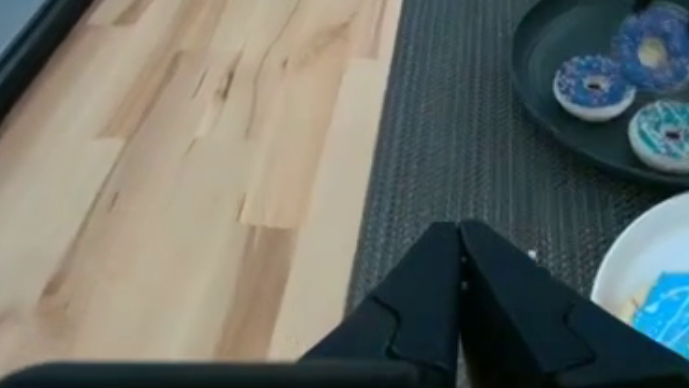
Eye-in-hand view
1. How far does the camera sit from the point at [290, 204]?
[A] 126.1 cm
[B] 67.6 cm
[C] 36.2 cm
C
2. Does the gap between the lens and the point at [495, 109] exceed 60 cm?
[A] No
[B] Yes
A
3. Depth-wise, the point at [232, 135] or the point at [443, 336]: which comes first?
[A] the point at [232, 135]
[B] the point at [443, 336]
B
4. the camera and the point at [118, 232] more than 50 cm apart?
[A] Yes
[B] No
B
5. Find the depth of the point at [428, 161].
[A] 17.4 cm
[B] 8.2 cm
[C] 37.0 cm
C
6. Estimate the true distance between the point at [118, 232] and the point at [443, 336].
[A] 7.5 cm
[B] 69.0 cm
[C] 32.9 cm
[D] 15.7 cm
C
